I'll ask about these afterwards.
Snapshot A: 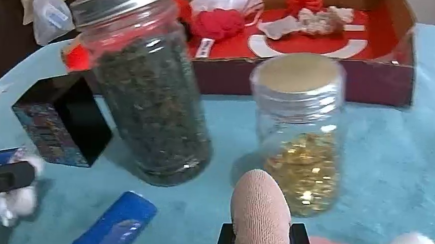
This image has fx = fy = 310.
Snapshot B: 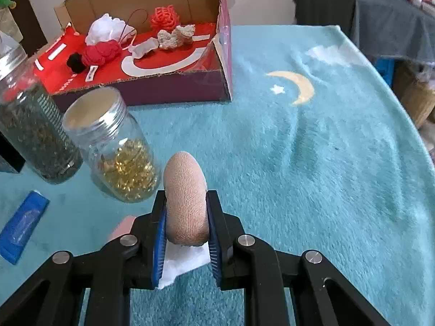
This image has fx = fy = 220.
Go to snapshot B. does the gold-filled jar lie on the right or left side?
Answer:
Left
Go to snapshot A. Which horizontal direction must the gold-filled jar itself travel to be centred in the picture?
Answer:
Left
